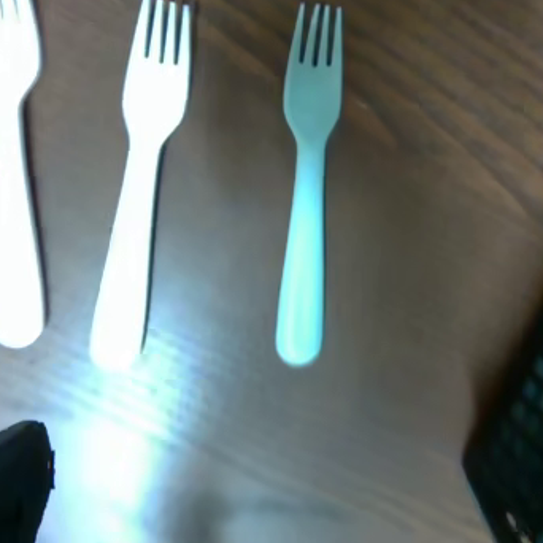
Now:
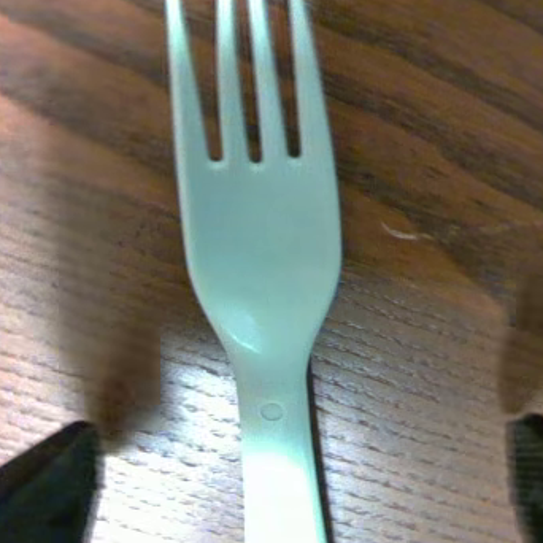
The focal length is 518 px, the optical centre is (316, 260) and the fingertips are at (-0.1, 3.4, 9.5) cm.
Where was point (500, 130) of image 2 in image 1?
[400, 71]
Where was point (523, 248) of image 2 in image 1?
[406, 117]
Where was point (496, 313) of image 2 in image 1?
[394, 142]
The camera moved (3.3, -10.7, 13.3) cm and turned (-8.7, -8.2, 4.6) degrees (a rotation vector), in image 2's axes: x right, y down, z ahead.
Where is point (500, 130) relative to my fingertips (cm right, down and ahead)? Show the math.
Match in image 1: (400, 71)
Lens distortion: small
With the camera's turn undone = (400, 71) rotated by (8.7, 8.2, -4.6) degrees = (467, -43)
Disparity in y = -43 - 130 = -173 px
Pixels from centre = -43 - 260 = -303 px
Depth = (focal length × move down - pixels from centre × move ahead) / disparity = (518 × (-10.7) - (-303) × 13.3) / (-173) = (-5542.6 - (-4029.9)) / (-173) = -1512.7 / (-173) = 8.7 cm
Right of the camera = (x - centre x) × depth / focal length = (500 - 316) × 8.7 / 518 = 3.1 cm
Down from the camera = (y - centre y) × depth / focal length = (130 - 260) × 8.7 / 518 = -2.2 cm
From the fingertips = (right, down, depth) - fingertips = (3.1, -2.2, 8.7) - (-0.1, 3.4, 9.5) = (3.2, -5.6, -0.8) cm
If I closed now, would that point be between the fingertips? no
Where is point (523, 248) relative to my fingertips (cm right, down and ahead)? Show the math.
Match in image 1: (406, 117)
Lens distortion: small
With the camera's turn undone = (406, 117) rotated by (8.7, 8.2, -4.6) degrees = (476, 10)
Disparity in y = 10 - 248 = -238 px
Pixels from centre = 10 - 260 = -250 px
Depth = (focal length × move down - pixels from centre × move ahead) / disparity = (518 × (-10.7) - (-250) × 13.3) / (-238) = (-5542.6 - (-3325)) / (-238) = -2217.6 / (-238) = 9.3 cm
Right of the camera = (x - centre x) × depth / focal length = (523 - 316) × 9.3 / 518 = 3.7 cm
Down from the camera = (y - centre y) × depth / focal length = (248 - 260) × 9.3 / 518 = -0.2 cm
From the fingertips = (right, down, depth) - fingertips = (3.7, -0.2, 9.3) - (-0.1, 3.4, 9.5) = (3.8, -3.6, -0.2) cm
If I closed now, would that point be between the fingertips? no
